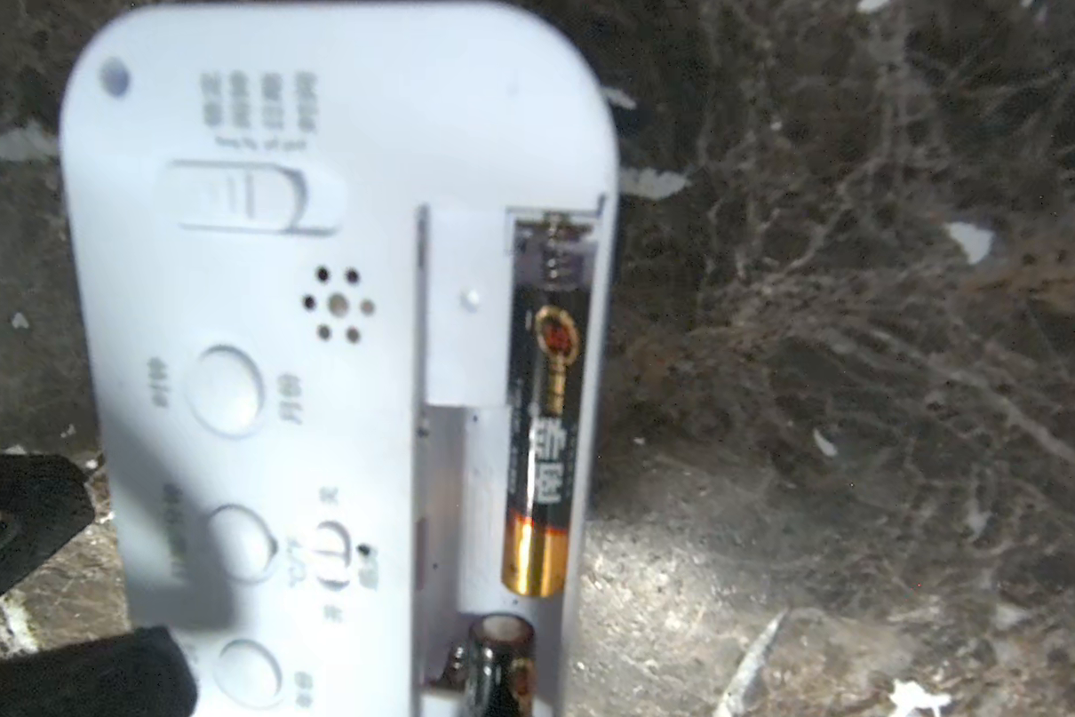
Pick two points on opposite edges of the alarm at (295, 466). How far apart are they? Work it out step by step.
Physical span: about 7.4 cm
Endpoints: (109, 470), (593, 462)
Span in the image = sqrt((593 - 109)^2 + (470 - 462)^2) = 484 px
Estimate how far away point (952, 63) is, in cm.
9.7
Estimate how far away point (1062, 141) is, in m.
0.10
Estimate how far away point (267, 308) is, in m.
0.08
